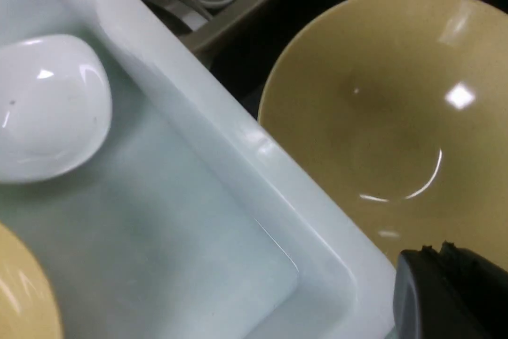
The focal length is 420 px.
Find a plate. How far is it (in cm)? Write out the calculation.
Location: (33, 108)
Endpoints: (42, 36), (42, 180)
Size in the image = 180 − 36 = 144 px
Real size ≈ 12.6 cm
Depth = focal length × real size / size in the image = 420 × 12.6 / 144 = 36.8 cm
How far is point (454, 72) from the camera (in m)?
0.356
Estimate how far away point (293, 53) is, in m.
0.318
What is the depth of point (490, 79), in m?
0.344
